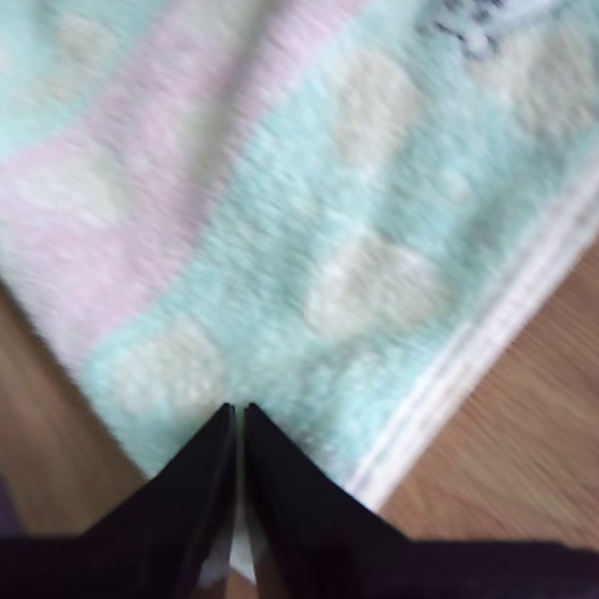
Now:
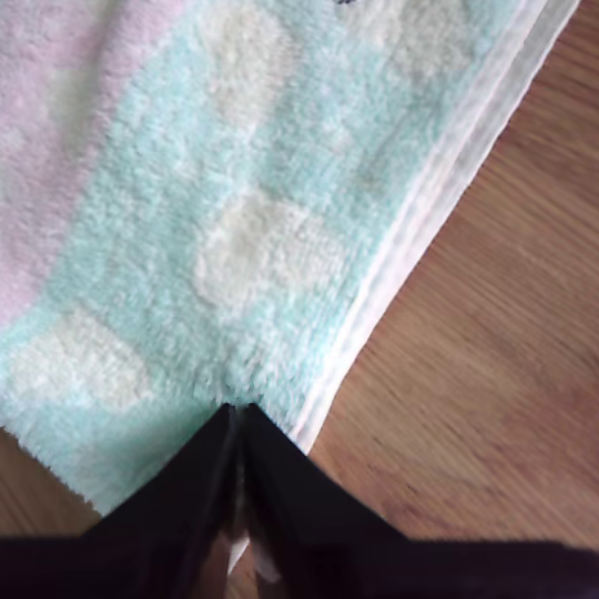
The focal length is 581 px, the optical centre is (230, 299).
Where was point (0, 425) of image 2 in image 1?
[101, 432]
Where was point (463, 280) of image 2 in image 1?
[558, 323]
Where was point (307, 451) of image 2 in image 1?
[391, 478]
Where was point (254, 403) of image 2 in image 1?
moved
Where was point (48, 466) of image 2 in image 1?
[146, 474]
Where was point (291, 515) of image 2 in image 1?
on the gripper
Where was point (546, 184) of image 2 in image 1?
out of view
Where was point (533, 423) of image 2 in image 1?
out of view
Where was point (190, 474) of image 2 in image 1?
on the gripper
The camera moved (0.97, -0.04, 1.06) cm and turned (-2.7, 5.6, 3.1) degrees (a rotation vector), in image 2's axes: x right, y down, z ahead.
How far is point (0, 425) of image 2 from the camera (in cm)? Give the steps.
Same point in image 1: (101, 432)
Lens distortion: small
Corrected for the turn = (101, 432) rotated by (2.7, -5.6, -3.1) degrees = (48, 415)
Shift in x = 48 - 0 = 48 px
Pixels from centre = 48 - 230 = -182 px
Depth = (focal length × move right - pixels from centre × move ahead) / shift = (581 × 0.97 - (-182) × 1.06) / 48 = (563.57 - (-192.92)) / 48 = 756.49 / 48 = 15.8 cm
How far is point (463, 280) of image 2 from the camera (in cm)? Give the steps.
Same point in image 1: (558, 323)
Lens distortion: small
Corrected for the turn = (558, 323) rotated by (2.7, -5.6, -3.1) degrees = (487, 280)
Shift in x = 487 - 463 = 24 px
Pixels from centre = 487 - 230 = 257 px
Depth = (focal length × move right - pixels from centre × move ahead) / shift = (581 × 0.97 - 257 × 1.06) / 24 = (563.57 - 272.42) / 24 = 291.15 / 24 = 12.1 cm
